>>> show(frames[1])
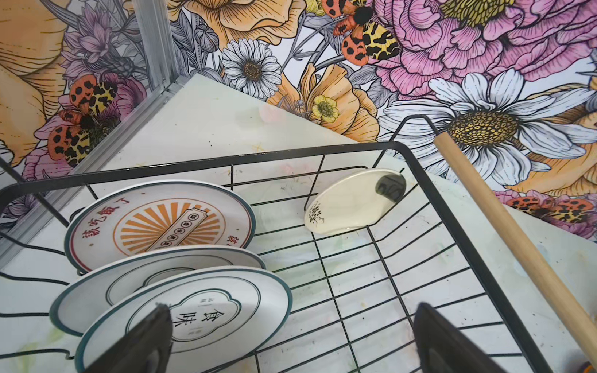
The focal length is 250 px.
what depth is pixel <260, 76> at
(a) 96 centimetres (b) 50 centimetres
b
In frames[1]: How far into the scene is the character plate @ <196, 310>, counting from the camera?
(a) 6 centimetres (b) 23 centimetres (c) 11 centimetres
b
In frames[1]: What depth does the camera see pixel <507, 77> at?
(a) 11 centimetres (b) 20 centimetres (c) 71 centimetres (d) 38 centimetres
d
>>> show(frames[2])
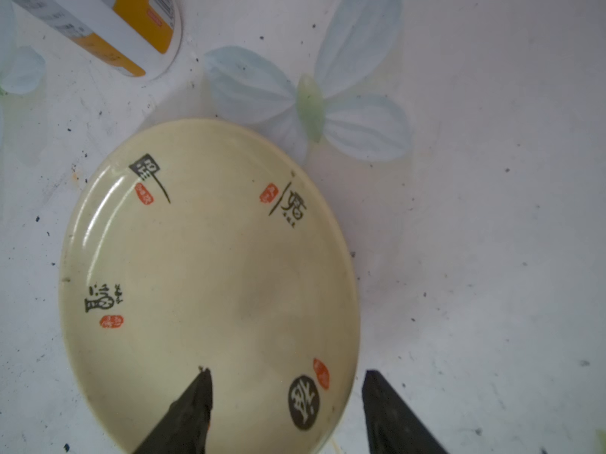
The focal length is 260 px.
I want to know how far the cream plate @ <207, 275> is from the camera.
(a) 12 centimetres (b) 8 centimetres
a
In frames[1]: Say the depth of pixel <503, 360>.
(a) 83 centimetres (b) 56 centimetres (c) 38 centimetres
c
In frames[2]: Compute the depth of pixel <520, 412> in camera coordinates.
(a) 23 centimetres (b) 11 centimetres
b
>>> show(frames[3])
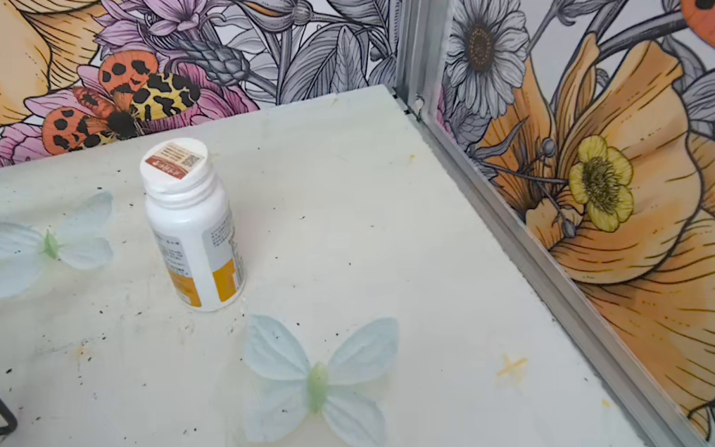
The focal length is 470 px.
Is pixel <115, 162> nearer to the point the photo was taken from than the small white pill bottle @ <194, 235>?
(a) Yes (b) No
b
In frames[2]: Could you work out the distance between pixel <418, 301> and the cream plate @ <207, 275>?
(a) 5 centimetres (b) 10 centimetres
b
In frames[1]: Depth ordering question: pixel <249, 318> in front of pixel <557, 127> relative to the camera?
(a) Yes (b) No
a
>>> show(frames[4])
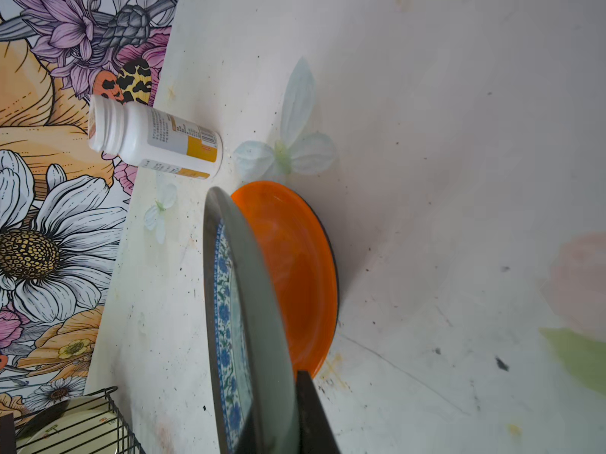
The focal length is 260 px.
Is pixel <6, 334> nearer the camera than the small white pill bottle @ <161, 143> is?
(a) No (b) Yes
a
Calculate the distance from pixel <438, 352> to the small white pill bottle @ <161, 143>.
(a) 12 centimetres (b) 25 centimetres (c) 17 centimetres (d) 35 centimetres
b
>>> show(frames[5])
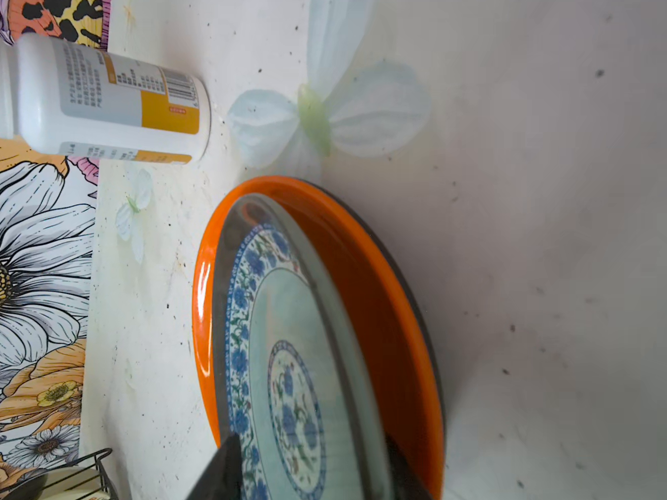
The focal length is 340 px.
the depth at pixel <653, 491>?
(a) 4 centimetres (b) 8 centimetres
b
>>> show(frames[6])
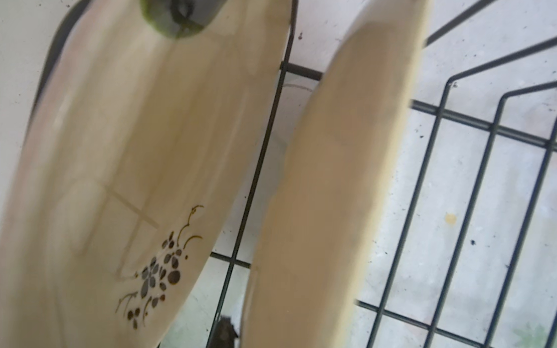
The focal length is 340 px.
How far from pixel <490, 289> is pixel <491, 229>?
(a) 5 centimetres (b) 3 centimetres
b
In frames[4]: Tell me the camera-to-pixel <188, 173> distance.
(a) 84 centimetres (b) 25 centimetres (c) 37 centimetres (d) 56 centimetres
b
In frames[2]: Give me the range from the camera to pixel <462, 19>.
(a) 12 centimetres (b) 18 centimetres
a
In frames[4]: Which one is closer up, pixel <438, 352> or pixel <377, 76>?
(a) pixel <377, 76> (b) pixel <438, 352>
b
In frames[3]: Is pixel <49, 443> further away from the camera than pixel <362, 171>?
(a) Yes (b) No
b
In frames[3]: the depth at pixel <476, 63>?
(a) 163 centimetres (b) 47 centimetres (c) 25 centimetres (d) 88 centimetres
b
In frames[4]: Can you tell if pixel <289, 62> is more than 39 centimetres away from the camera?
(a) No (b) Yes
a
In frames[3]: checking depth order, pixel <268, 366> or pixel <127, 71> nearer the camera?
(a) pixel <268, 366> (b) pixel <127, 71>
a
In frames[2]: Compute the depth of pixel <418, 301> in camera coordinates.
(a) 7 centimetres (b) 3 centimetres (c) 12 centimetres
c
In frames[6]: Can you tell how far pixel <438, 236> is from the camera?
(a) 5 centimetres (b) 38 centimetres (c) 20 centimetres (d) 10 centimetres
c
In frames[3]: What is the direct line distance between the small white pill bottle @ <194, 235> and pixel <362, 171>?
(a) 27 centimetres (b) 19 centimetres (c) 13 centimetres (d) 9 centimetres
b
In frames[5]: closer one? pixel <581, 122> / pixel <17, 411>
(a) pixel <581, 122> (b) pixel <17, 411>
a
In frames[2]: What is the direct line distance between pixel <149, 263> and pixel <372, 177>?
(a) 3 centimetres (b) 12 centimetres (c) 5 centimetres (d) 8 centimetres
b
